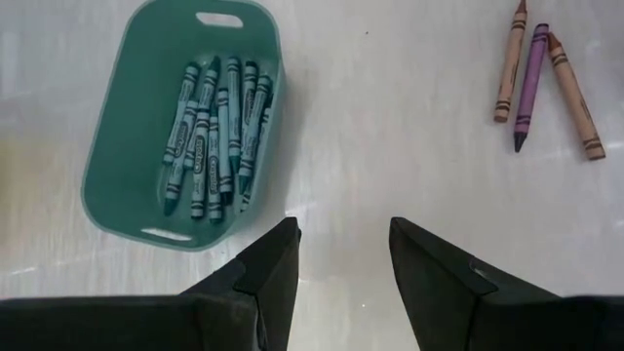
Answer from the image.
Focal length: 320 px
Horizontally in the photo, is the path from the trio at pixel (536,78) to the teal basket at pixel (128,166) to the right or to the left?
left

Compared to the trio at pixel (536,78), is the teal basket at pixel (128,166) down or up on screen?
down

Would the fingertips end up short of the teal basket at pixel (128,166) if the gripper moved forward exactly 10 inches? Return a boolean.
False

